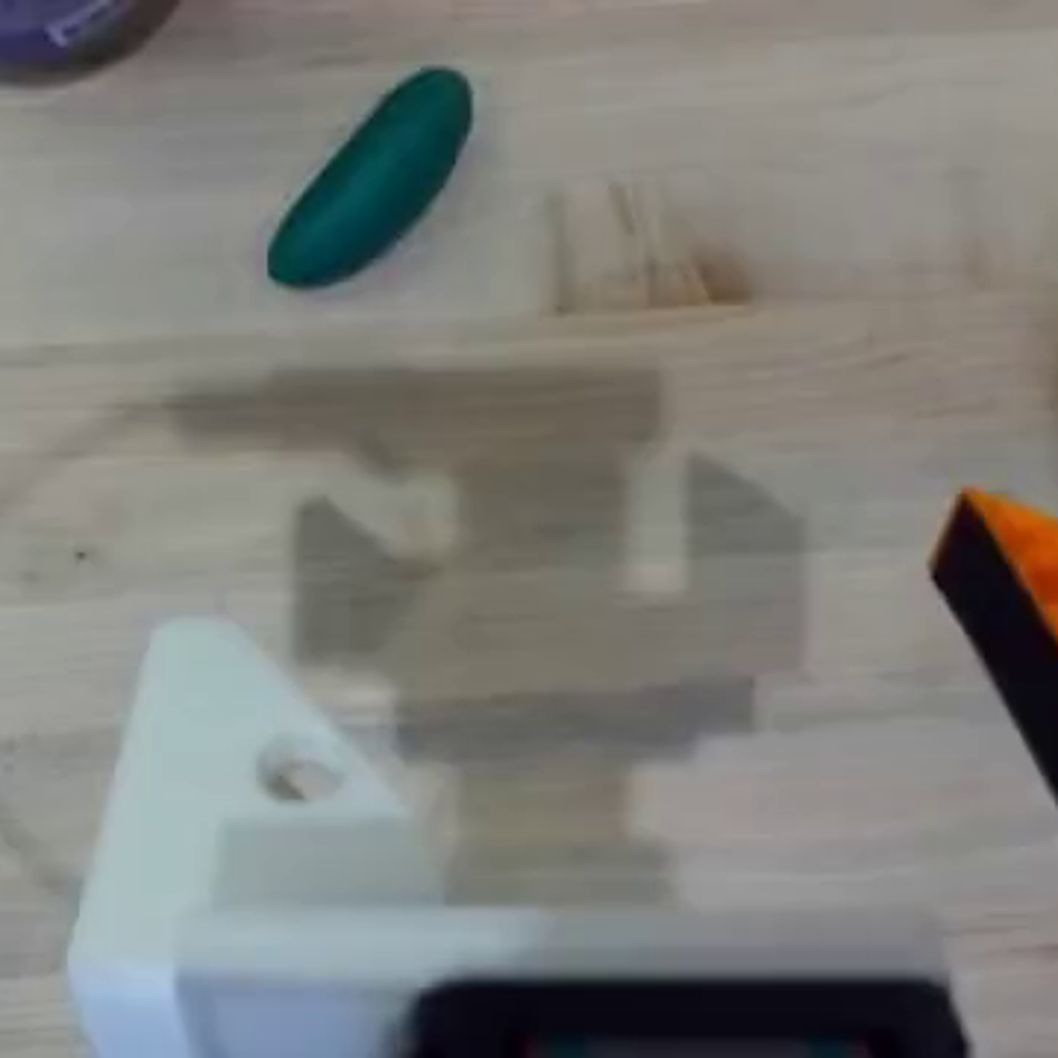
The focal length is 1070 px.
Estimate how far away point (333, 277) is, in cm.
38.7
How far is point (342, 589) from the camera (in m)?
0.40
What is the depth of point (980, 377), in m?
0.41
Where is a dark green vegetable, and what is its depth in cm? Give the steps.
Location: (377, 177)
Edges: (289, 287), (468, 81)
Apparent size = sqrt((468 - 289)**2 + (287 - 81)**2) = 273 px
Physical size ~ 9.7 cm
Depth = focal length * physical size / apparent size = 1070 * 9.7 / 273 = 38.0 cm
